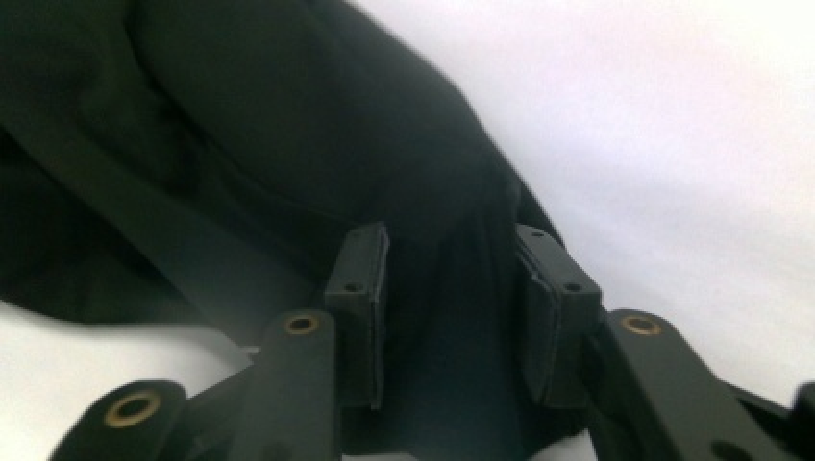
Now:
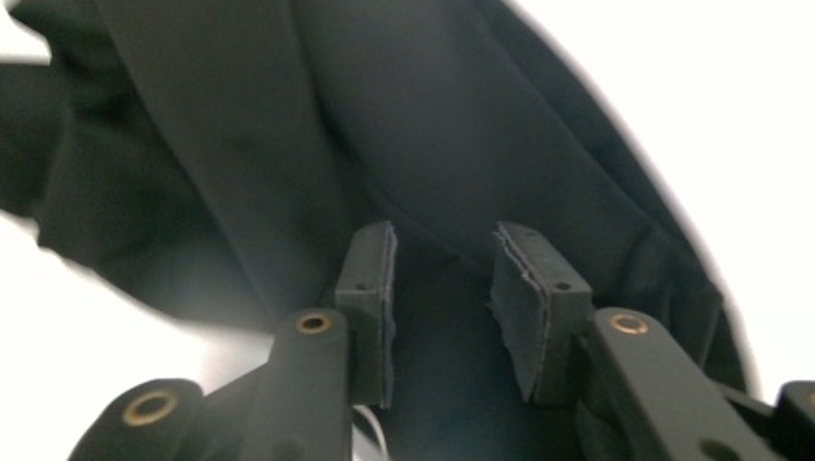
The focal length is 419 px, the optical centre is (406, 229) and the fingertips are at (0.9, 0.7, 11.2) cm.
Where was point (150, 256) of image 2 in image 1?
[55, 276]
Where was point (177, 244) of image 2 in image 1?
[80, 263]
